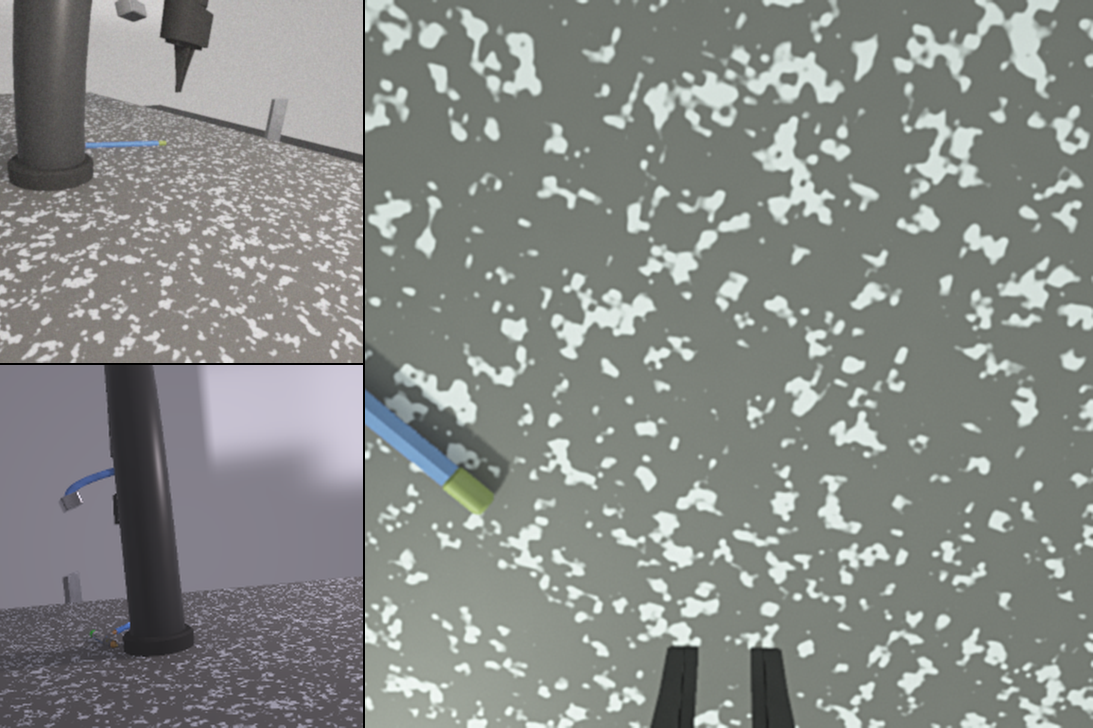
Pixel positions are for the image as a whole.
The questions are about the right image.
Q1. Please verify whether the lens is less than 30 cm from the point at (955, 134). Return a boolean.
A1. true

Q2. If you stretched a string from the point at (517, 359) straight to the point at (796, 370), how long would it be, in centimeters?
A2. 7.9 cm

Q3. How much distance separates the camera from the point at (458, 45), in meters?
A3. 0.179 m

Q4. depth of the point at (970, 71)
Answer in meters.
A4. 0.178 m

